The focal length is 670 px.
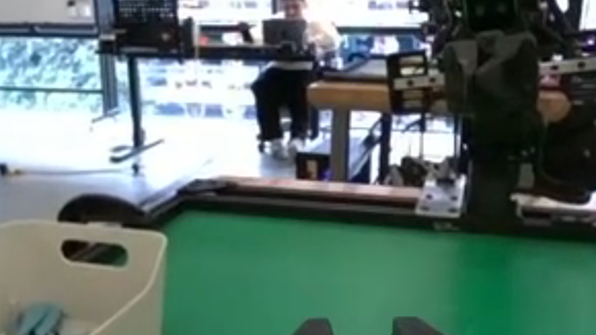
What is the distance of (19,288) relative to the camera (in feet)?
1.685

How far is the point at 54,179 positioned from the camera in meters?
4.325

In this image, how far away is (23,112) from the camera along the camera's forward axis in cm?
510.9

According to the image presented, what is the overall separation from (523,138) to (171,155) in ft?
13.836

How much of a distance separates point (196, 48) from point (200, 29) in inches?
6.58

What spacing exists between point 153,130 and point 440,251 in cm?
446.4

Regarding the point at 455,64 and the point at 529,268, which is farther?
the point at 529,268

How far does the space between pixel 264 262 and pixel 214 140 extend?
427.9cm

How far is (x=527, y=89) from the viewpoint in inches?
21.95

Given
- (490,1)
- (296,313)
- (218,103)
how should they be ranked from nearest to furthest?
(296,313)
(490,1)
(218,103)

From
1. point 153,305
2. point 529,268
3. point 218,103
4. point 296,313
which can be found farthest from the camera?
point 218,103

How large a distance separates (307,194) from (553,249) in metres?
0.303

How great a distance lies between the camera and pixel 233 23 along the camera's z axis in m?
4.685

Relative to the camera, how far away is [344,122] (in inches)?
84.30

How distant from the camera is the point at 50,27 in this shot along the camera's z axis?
16.048 feet

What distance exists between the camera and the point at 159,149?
4925 millimetres

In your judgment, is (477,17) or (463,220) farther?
(463,220)

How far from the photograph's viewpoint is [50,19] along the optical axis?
4.938m

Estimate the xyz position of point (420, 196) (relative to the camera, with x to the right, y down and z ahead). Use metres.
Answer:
(0.150, 0.037, 0.818)

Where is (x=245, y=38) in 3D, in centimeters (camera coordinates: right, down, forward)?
(-36.0, -87.8, 468.8)

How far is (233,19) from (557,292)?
14.324 ft

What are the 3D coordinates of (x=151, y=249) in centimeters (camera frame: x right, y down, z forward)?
(-10.7, 6.1, 48.4)

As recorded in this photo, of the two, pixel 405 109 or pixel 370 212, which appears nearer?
pixel 405 109
